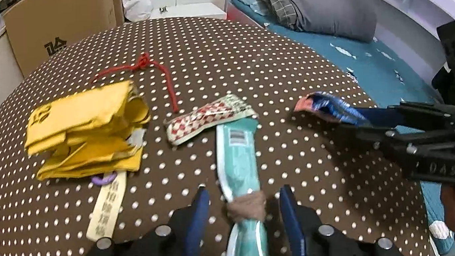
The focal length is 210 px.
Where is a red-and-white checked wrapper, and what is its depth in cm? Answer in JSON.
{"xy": [208, 118], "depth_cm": 15.4}
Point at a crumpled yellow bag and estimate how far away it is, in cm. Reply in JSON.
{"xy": [85, 134], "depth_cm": 10.5}
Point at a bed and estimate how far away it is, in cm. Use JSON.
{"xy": [308, 1], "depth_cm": 90.0}
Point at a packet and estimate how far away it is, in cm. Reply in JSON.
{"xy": [324, 109], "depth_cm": 17.1}
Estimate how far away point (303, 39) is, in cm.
96.5
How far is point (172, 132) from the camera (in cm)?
14.5
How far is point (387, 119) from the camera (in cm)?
15.9
